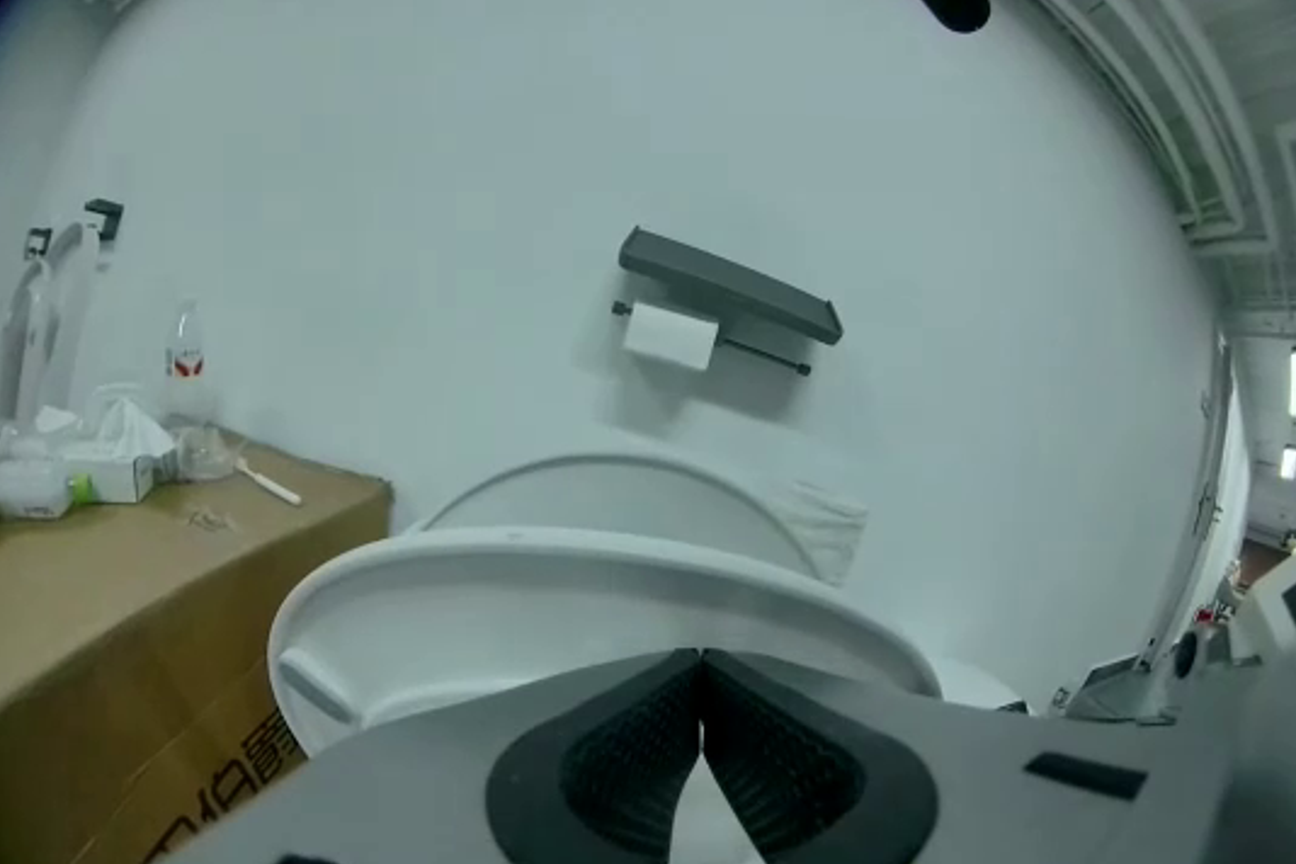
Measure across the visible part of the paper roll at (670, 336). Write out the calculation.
Actual size ≈ 10.2 cm
Edges: (626, 325), (711, 348)
Size in the image = √((711 - 626)² + (348 - 325)²) = 88 px
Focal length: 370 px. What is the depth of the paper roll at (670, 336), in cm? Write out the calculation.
Distance from the camera = focal length · actual size / size in the image = 370 · 10.2 / 88 = 42.9 cm
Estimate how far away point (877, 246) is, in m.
0.493
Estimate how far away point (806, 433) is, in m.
0.536
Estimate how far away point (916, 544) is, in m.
0.609
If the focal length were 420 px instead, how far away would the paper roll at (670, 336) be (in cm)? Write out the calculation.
Distance from the camera = focal length · actual size / size in the image = 420 · 10.2 / 88 = 48.7 cm
